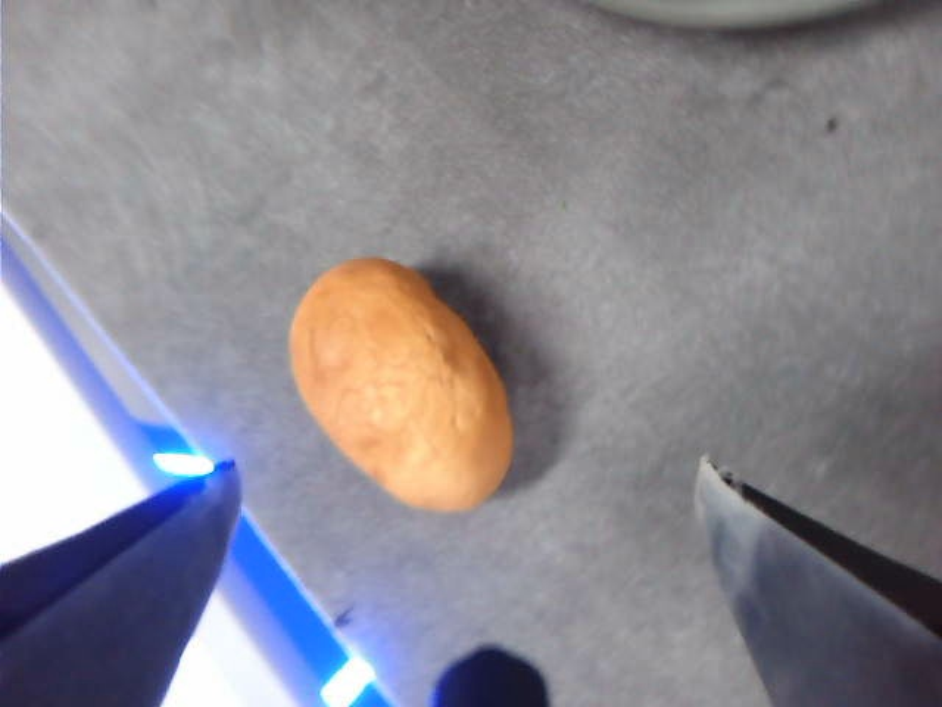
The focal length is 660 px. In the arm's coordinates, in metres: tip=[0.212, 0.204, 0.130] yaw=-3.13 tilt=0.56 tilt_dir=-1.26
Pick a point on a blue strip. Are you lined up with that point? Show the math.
Blue strip: at (249, 582)
Going straight down, the gripper lands at: (544, 487)
Error right in the image ~ -0.023 m
Error up in the image ~ -0.007 m
Image right, in the arm's axes = (cos(yaw), sin(yaw)) = (cos(-3.13), sin(-3.13)) = (-1.000, -0.012)
Image up, in the arm's axes = (-sin(yaw), cos(yaw)) = (0.012, -1.000)
Move = error right * image right + error up * image up = -0.023 * (-1.000, -0.012) + (-0.007) * (0.012, -1.000) = (0.023, 0.007) m
Target = tip + move = (0.212, 0.204) + (0.023, 0.007) = (0.235, 0.211) m
Length of the move = sqrt(0.023**2 + 0.007**2) = 0.024 m
Lined up (within 0.02 m)? 0.024 >= 0.02, so no
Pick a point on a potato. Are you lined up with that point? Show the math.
Potato: at (396, 379)
Going straight down, the gripper lands at: (544, 487)
Error right in the image ~ -0.041 m
Error up in the image ~ 0.033 m
Image right, in the arm's axes = (cos(yaw), sin(yaw)) = (cos(-3.13), sin(-3.13)) = (-1.000, -0.012)
Image up, in the arm's axes = (-sin(yaw), cos(yaw)) = (0.012, -1.000)
Move = error right * image right + error up * image up = -0.041 * (-1.000, -0.012) + 0.033 * (0.012, -1.000) = (0.041, -0.033) m
Target = tip + move = (0.212, 0.204) + (0.041, -0.033) = (0.253, 0.171) m
Length of the move = sqrt(0.041**2 + (-0.033)**2) = 0.053 m
Lined up (within 0.02 m)? 0.053 >= 0.02, so no
